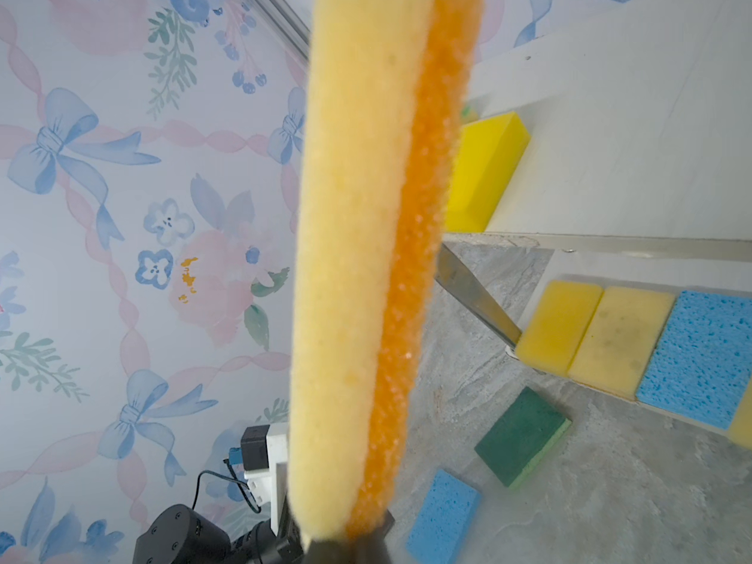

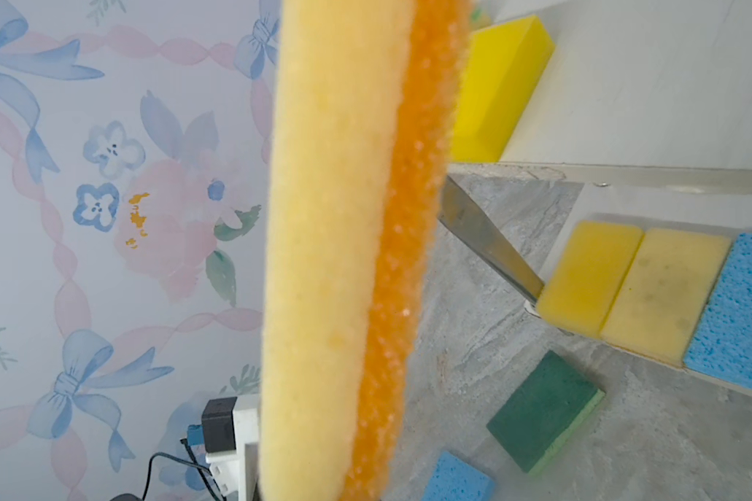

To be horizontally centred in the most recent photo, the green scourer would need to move left.
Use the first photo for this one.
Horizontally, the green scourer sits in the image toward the right.
